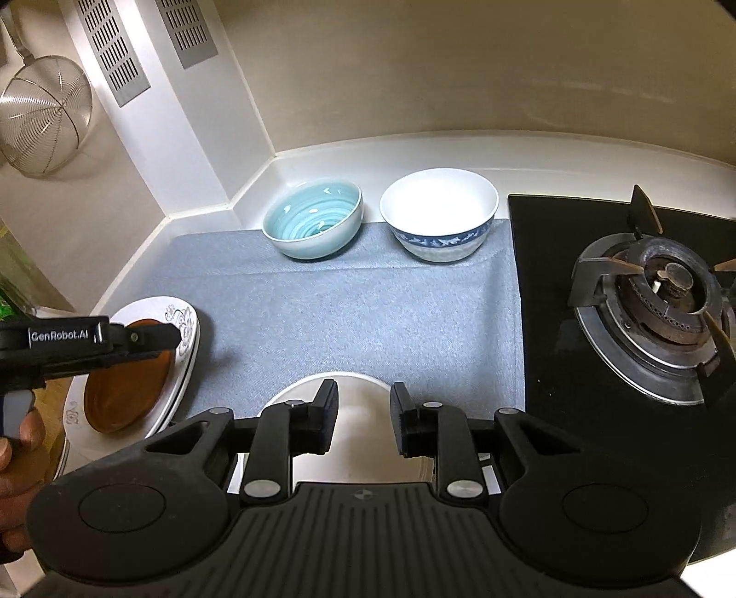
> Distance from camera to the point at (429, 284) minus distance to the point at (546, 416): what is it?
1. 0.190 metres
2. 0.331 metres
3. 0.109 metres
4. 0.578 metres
3
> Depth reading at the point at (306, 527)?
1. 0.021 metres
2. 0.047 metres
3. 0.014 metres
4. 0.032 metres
2
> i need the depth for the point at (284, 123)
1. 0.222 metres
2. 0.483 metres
2
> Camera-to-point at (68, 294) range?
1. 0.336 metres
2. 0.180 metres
1
